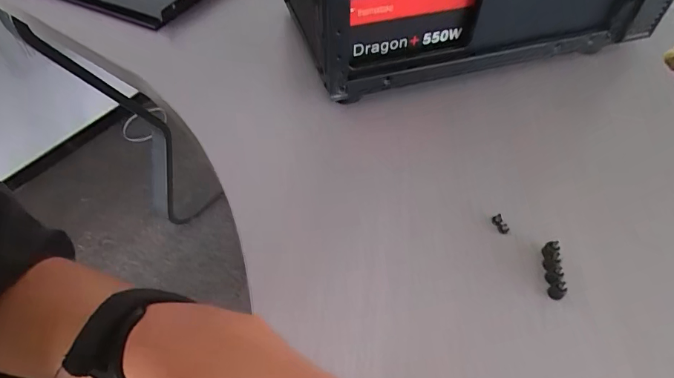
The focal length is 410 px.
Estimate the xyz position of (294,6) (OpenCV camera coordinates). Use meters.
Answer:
(-0.044, -0.191, 0.431)

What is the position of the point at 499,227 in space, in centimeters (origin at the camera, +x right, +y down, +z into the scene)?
(11.4, 2.7, 29.0)

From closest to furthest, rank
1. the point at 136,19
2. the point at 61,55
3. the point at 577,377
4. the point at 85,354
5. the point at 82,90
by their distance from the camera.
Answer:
1. the point at 85,354
2. the point at 577,377
3. the point at 136,19
4. the point at 61,55
5. the point at 82,90

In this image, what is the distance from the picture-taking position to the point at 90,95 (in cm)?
111.5

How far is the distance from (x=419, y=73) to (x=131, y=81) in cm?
29.6

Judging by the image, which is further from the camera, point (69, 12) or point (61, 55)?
point (61, 55)

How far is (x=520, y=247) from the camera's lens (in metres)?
0.285

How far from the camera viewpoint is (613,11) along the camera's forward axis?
399 mm

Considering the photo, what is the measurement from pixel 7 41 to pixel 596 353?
148.1cm

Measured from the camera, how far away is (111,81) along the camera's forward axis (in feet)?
2.567

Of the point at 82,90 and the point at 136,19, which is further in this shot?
the point at 82,90

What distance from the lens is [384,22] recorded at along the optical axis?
1.135ft

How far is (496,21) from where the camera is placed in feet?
1.231

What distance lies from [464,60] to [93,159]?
1.159 meters

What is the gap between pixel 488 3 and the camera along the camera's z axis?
34.6cm

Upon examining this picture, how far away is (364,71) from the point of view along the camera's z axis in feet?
1.183

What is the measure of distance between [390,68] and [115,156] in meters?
1.072

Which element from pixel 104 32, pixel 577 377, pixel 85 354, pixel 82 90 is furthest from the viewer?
pixel 82 90

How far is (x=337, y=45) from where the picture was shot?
0.331m

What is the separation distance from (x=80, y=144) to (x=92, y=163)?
64 millimetres

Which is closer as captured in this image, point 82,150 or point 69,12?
point 69,12

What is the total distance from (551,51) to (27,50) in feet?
4.131

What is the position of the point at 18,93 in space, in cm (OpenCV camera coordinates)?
(-89.1, -26.6, 115.7)
